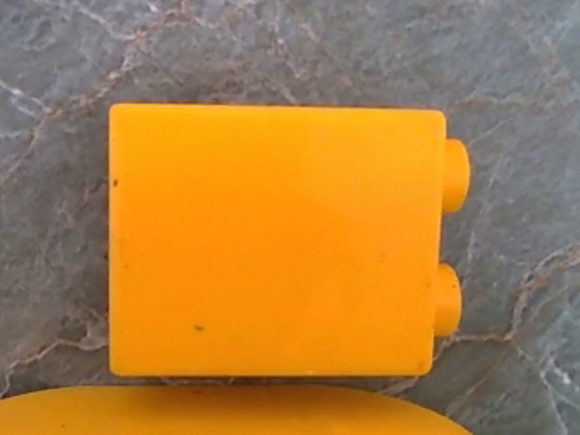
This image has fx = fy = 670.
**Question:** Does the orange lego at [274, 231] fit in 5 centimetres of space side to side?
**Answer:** Yes.

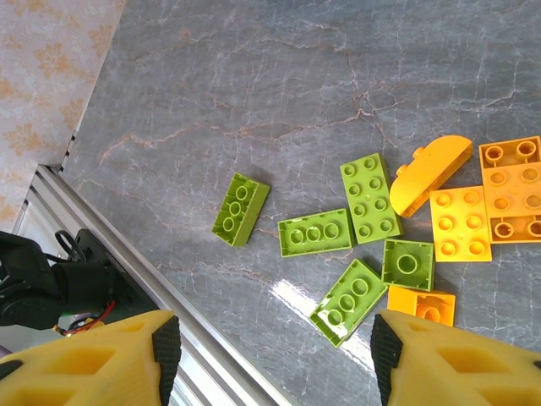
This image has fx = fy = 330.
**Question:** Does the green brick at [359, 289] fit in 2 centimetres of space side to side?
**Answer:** No.

